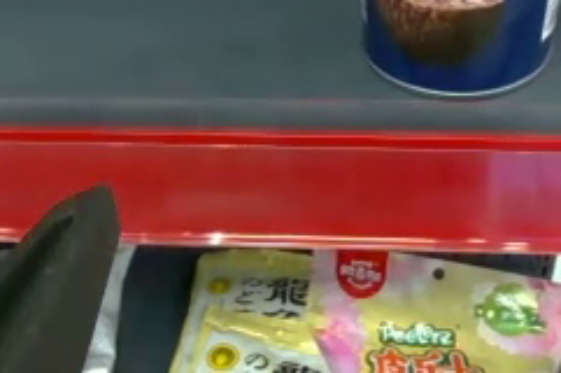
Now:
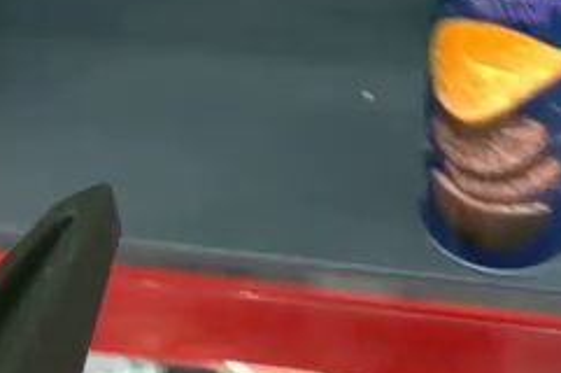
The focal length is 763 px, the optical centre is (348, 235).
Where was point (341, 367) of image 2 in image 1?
[288, 224]
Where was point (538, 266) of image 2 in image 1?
[502, 87]
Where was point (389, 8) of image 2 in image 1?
out of view
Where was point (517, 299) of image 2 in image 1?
[482, 123]
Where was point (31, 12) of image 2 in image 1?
out of view
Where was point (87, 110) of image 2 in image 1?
out of view
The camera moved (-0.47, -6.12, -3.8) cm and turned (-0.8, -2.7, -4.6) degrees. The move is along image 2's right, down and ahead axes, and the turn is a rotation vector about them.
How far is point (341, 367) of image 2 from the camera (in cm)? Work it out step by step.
Match in image 1: (288, 224)
Lens distortion: small
Corrected for the turn = (288, 224) rotated by (0.8, 2.7, 4.6) degrees = (326, 210)
Shift in y = 210 - 367 = -157 px
Pixels from centre = 210 - 235 = -25 px
Depth = (focal length · move down - pixels from centre · move ahead) / shift = (763 · (-6.12) - (-25) · (-3.8)) / (-157) = (-4669.56 - 95) / (-157) = -4764.56 / (-157) = 30.3 cm
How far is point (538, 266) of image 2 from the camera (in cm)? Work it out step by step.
Match in image 1: (502, 87)
Lens distortion: small
Corrected for the turn = (502, 87) rotated by (0.8, 2.7, 4.6) degrees = (552, 89)
Shift in y = 89 - 266 = -177 px
Pixels from centre = 89 - 235 = -146 px
Depth = (focal length · move down - pixels from centre · move ahead) / shift = (763 · (-6.12) - (-146) · (-3.8)) / (-177) = (-4669.56 - 554.8) / (-177) = -5224.36 / (-177) = 29.5 cm
